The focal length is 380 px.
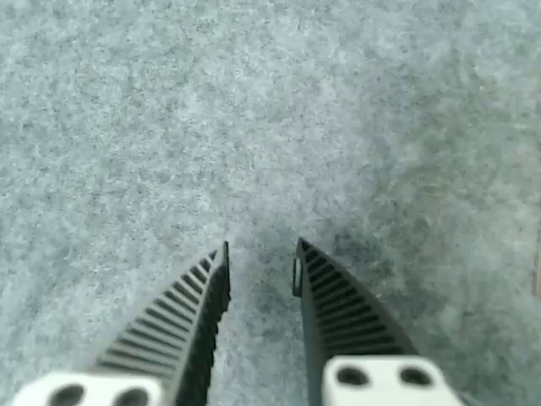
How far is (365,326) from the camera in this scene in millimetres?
79

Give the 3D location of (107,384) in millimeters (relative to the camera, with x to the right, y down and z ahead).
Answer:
(-24, 29, 61)

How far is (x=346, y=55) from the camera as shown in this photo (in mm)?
139

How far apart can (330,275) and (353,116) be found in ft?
0.214

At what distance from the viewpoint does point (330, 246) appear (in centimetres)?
13.2

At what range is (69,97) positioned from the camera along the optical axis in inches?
5.45

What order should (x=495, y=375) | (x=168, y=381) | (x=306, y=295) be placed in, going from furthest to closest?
(x=495, y=375) > (x=306, y=295) > (x=168, y=381)

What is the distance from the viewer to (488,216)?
5.24 inches

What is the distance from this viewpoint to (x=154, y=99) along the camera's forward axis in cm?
13.8

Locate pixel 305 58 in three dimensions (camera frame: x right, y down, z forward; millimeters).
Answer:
(16, -50, 139)

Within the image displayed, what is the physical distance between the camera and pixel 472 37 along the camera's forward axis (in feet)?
0.454

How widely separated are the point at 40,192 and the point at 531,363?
177 mm

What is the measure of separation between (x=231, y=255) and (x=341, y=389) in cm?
7.5

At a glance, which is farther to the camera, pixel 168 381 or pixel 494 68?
pixel 494 68

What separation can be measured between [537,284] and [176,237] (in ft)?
0.407

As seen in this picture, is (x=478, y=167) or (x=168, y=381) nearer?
(x=168, y=381)

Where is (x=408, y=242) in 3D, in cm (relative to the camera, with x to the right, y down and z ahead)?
(5.0, 1.5, 13.2)

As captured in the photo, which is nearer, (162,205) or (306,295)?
(306,295)

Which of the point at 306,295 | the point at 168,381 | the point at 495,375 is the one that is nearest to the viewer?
the point at 168,381

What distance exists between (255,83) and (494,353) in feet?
0.403

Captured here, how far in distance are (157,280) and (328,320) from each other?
0.234 ft

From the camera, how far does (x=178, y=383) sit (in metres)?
0.064

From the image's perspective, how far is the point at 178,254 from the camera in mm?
133
